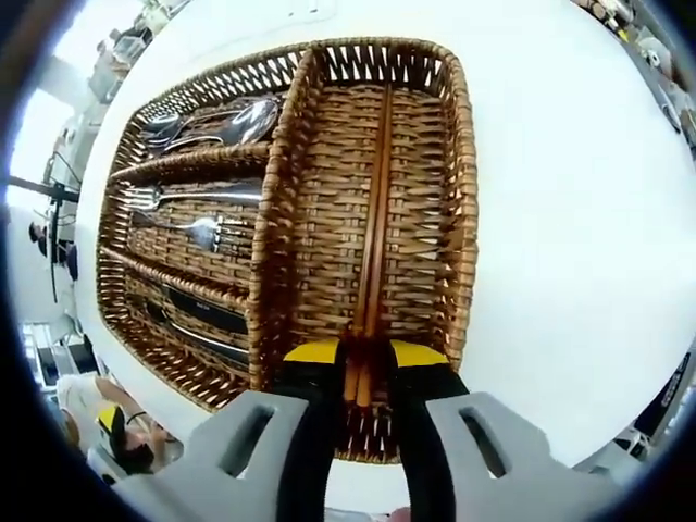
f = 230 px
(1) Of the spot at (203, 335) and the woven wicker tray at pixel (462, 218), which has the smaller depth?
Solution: the woven wicker tray at pixel (462, 218)
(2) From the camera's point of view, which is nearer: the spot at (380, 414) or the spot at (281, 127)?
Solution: the spot at (281, 127)
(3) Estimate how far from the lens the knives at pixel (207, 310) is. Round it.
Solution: around 14cm
